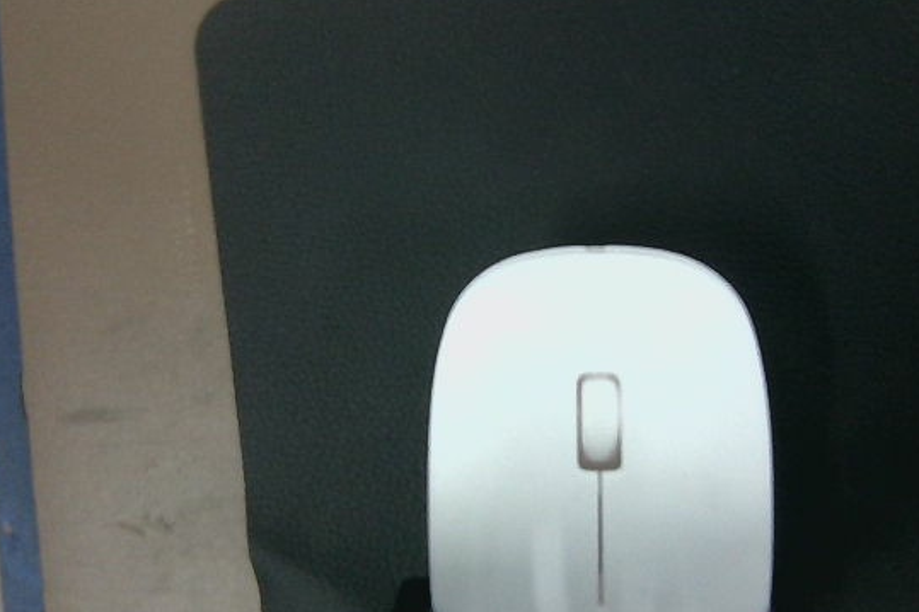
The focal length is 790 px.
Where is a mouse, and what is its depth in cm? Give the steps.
Location: (601, 445)
Opposite edges: (428, 492), (771, 492)
Apparent span = 771 - 428 = 343 px
True span ≈ 5.8 cm
Depth = focal length × true span / apparent span = 790 × 5.8 / 343 = 13.4 cm
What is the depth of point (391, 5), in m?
0.164
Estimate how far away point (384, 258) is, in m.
0.168
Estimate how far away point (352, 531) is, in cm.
17.2
